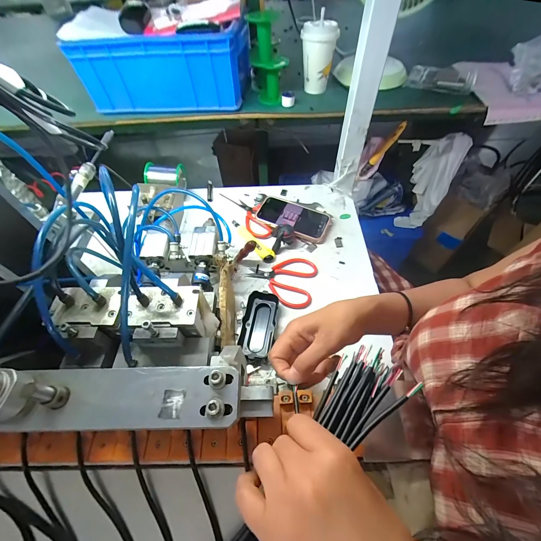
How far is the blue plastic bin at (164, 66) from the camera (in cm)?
56.6
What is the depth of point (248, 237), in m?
0.54
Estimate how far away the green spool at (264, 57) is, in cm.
57.1
